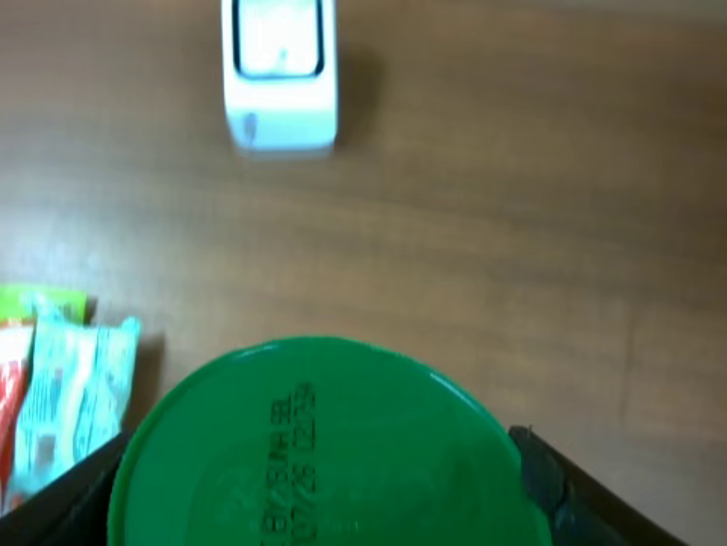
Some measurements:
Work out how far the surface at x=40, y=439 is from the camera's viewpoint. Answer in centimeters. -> 32.8 cm from the camera.
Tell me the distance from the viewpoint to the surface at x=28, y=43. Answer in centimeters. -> Roughly 45.9 cm from the viewpoint.
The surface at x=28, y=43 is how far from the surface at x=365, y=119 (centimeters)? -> Roughly 34.5 cm.
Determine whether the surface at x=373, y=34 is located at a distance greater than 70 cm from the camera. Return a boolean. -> False
